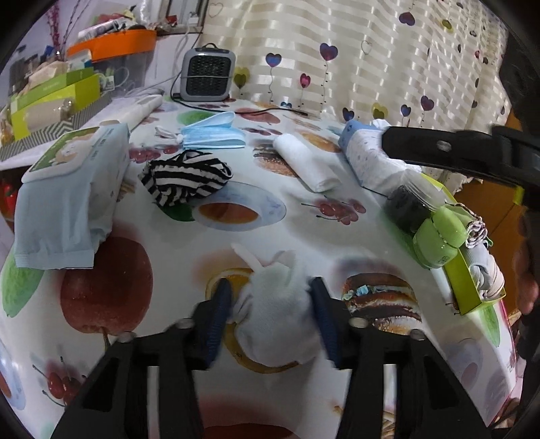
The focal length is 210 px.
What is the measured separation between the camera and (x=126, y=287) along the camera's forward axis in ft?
0.36

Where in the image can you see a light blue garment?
(57, 216)

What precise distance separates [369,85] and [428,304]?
69.0 cm

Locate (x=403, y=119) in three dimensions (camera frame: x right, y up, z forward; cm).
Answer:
(48.4, 39.8, 55.8)

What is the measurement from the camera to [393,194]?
0.774 ft

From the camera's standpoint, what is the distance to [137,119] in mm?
251

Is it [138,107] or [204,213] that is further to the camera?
[138,107]

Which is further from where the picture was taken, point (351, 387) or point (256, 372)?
point (256, 372)

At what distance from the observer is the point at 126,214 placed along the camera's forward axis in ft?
0.49

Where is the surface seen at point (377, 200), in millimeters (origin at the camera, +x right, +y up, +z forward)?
(148, 40, 255)

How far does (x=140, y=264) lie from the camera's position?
0.12 m

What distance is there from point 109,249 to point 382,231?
266 mm

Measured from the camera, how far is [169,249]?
0.457ft

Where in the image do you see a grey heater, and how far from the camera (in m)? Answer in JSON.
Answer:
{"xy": [209, 74], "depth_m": 0.345}

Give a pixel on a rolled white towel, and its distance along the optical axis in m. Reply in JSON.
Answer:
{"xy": [305, 162], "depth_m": 0.230}

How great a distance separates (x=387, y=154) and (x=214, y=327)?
4.79 inches

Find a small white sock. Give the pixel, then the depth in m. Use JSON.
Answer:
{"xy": [273, 317], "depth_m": 0.105}

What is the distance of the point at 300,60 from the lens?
1.515ft

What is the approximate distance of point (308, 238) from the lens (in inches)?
7.01

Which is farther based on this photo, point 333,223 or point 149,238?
point 333,223

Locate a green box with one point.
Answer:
(462, 280)

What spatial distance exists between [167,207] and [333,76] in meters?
0.67

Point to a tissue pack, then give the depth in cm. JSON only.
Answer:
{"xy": [371, 159], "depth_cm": 23.4}
